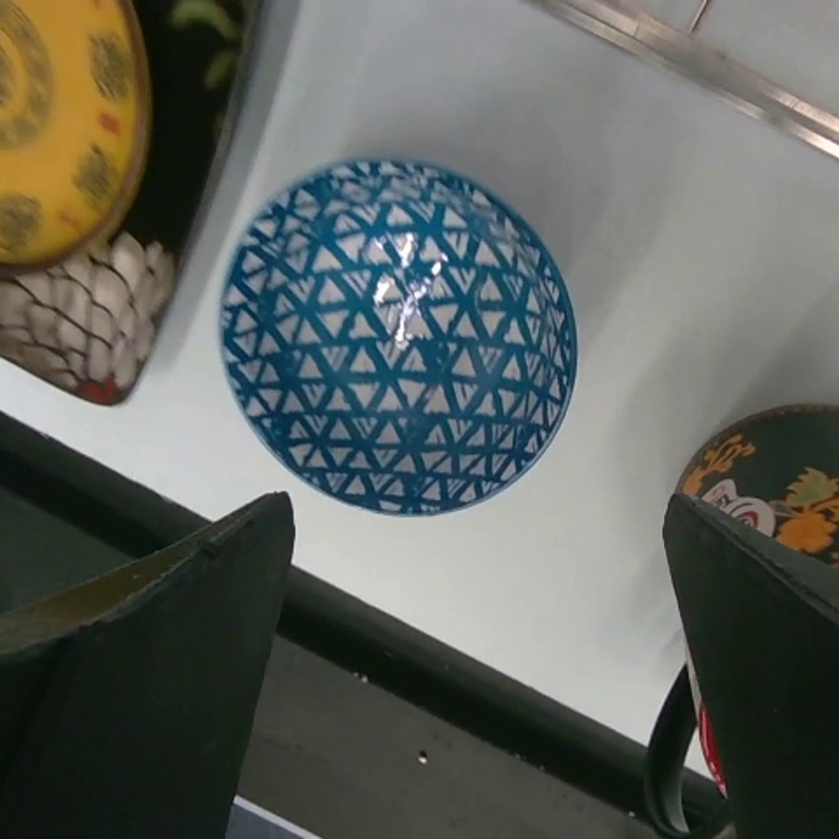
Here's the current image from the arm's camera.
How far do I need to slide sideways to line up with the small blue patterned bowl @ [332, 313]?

Left: 4.4 centimeters

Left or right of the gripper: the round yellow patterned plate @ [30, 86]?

Left

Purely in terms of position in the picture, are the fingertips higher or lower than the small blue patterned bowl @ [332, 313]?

Lower

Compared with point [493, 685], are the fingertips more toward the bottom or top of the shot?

Top

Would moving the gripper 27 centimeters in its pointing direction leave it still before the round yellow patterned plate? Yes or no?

No

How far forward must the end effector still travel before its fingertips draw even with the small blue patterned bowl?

8.5 centimeters

